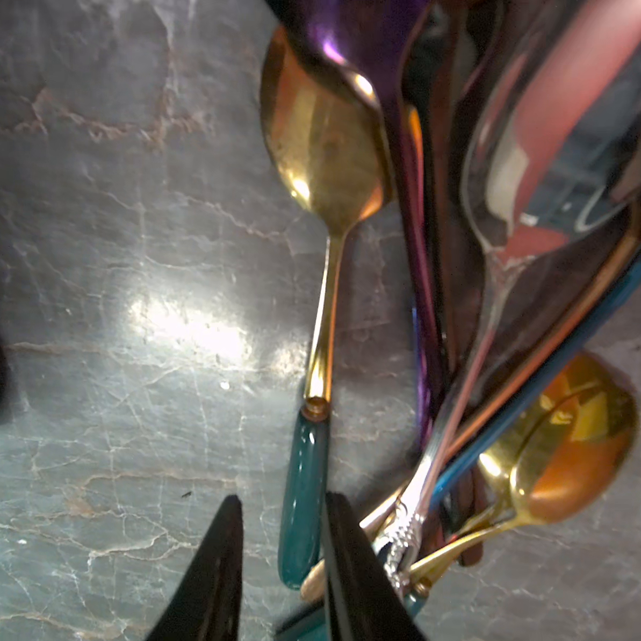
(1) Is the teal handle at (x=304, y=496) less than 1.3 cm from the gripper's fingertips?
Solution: no
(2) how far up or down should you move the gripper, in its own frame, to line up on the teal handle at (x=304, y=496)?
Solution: 2.1 cm down
